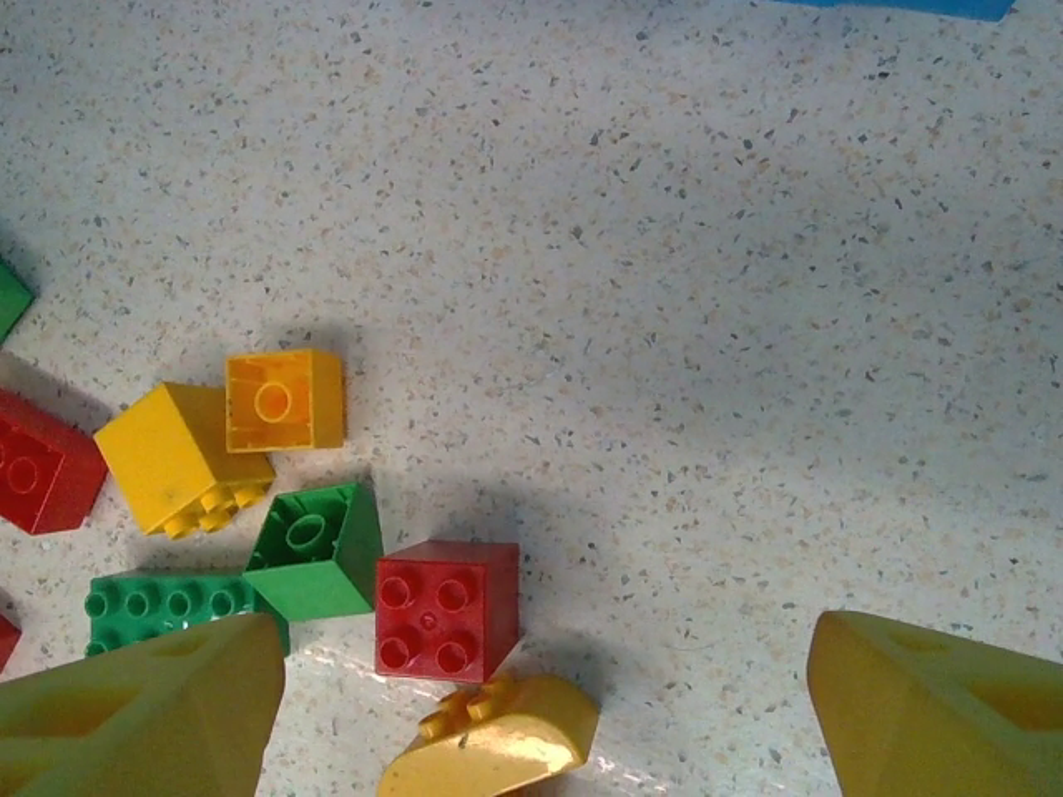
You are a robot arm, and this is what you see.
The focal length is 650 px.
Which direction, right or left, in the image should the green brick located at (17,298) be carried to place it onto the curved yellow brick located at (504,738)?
right
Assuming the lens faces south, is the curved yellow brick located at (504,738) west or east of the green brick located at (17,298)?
west
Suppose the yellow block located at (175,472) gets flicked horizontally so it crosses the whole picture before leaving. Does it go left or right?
right
